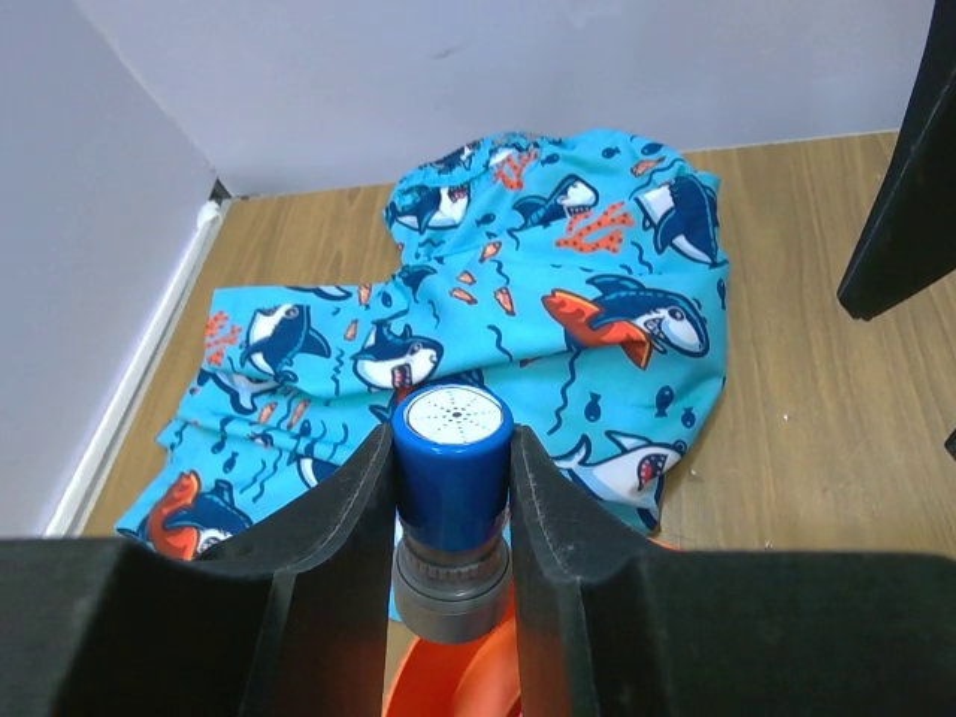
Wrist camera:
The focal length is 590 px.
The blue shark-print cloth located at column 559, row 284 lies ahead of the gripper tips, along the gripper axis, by 16.6 cm.
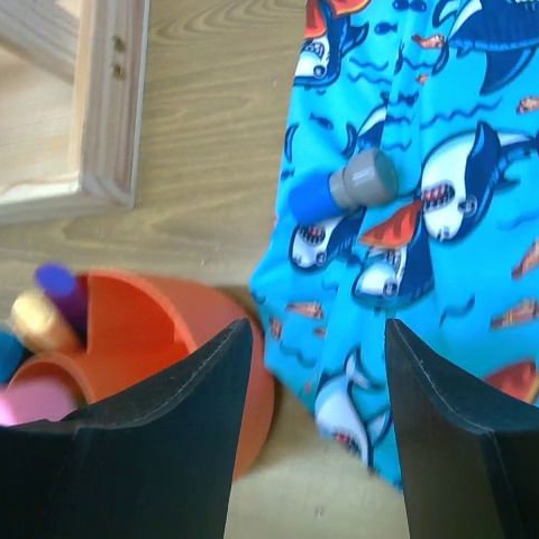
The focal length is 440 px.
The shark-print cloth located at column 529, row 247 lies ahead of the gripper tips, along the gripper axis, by 5.4 cm.
